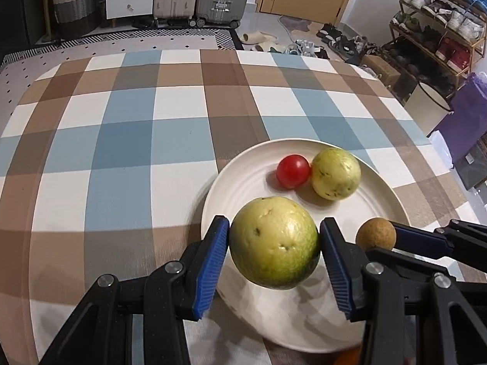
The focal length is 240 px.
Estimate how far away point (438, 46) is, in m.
1.093
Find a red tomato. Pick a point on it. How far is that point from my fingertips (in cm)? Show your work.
Where the fingertips would meet: pixel (273, 222), depth ≈ 13.1 cm
Red tomato: pixel (292, 170), depth ≈ 21.0 cm
Forward = object depth − fingertip depth = 21.0 − 13.1 = 7.9 cm
Right of the fingertips ≈ 1.6 cm
Down from the fingertips ≈ -2.6 cm
Distance = √(forward² + right² + down²) = √(7.9² + 1.6² + (-2.6)²) = 8.5 cm
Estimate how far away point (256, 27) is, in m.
1.615
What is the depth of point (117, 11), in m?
1.103
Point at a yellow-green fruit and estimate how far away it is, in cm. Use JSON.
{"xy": [273, 232], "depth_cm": 10.2}
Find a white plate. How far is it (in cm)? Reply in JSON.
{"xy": [301, 318], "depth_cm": 15.1}
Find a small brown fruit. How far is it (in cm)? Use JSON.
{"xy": [378, 231], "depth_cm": 13.3}
